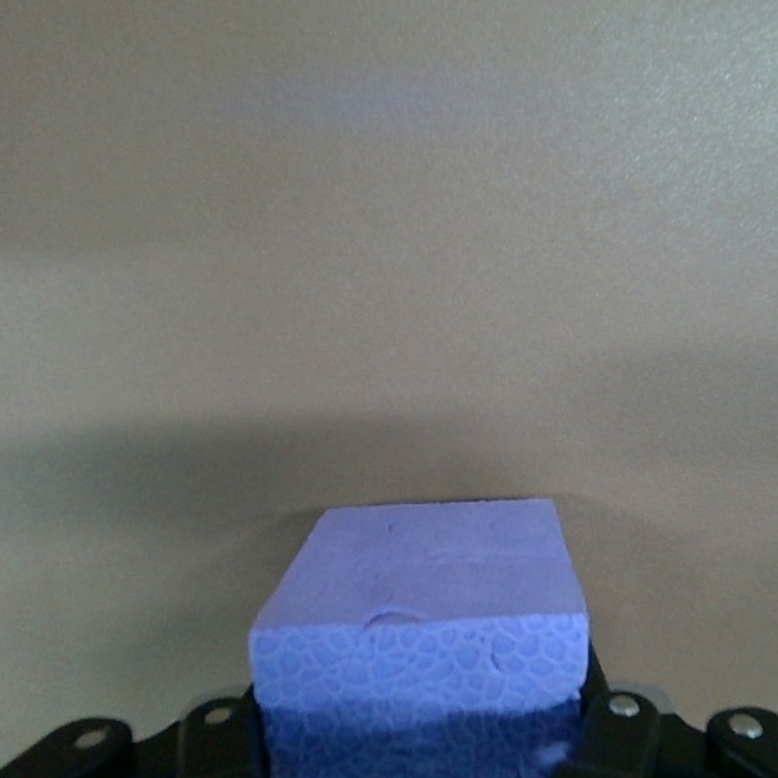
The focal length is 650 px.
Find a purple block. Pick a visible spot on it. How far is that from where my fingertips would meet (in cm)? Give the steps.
Where the fingertips would meet: pixel (440, 642), depth ≈ 16.4 cm
Purple block: pixel (420, 634), depth ≈ 10.9 cm
Forward = object depth - fingertip depth = 10.9 - 16.4 = -5.5 cm
Right of the fingertips ≈ 0.0 cm
Down from the fingertips ≈ -2.1 cm
Distance = √(forward² + right² + down²) = √((-5.5)² + 0.0² + (-2.1)²) = 5.9 cm
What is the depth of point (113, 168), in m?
0.169
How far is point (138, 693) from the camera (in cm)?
19.7
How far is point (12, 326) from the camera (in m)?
0.178
